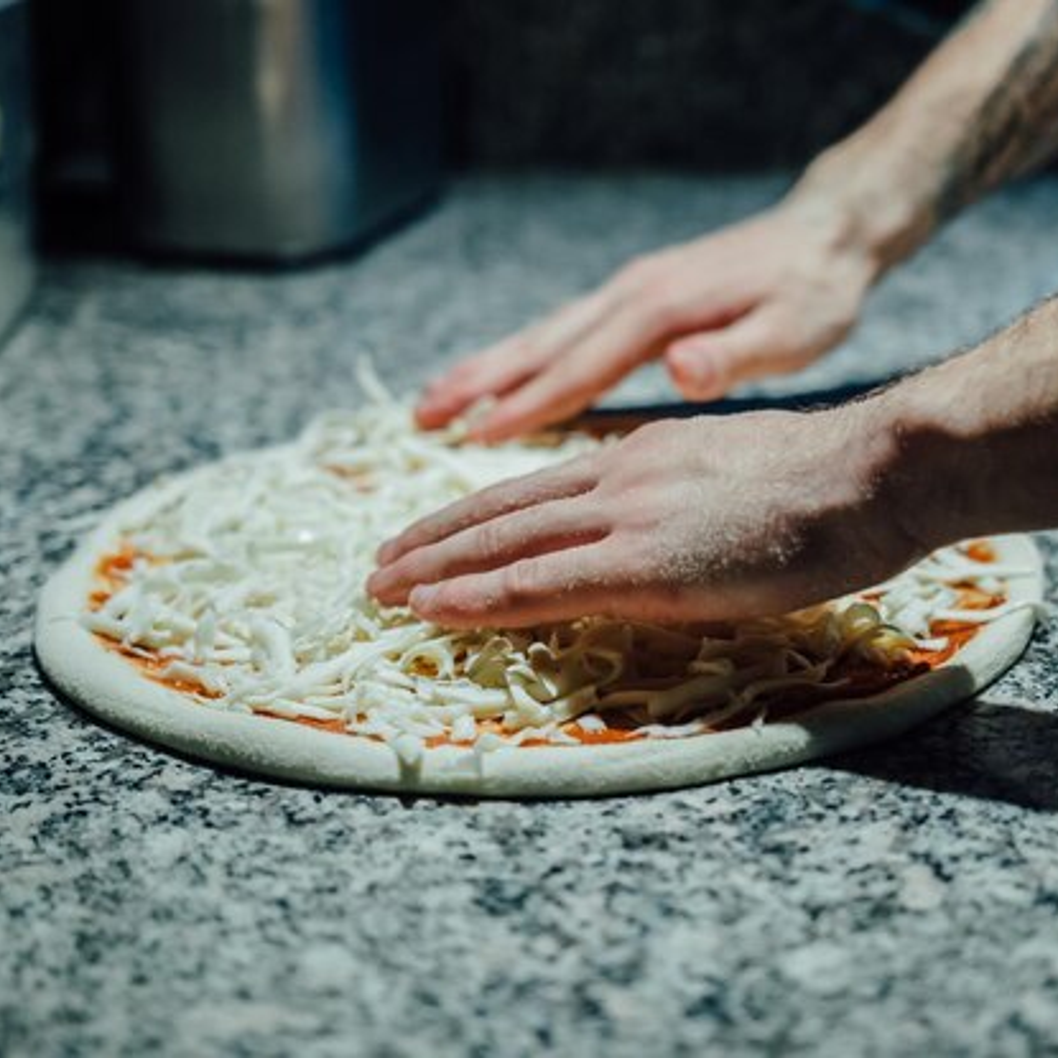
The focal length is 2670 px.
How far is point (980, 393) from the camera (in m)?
0.800
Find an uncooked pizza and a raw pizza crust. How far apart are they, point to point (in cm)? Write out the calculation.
Uncooked pizza: at (488, 702), depth ≈ 86.0 cm
Raw pizza crust: at (500, 766), depth ≈ 82.8 cm
Difference in the image plane ≈ 1.9 cm
Depth difference = 86.0 - 82.8 = 3.2 cm
Straight-line distance = √(difference in the image plane² + depth difference²) = √(1.9² + 3.2²) = 3.7 cm
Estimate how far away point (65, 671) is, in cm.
90.1
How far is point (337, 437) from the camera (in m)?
1.105
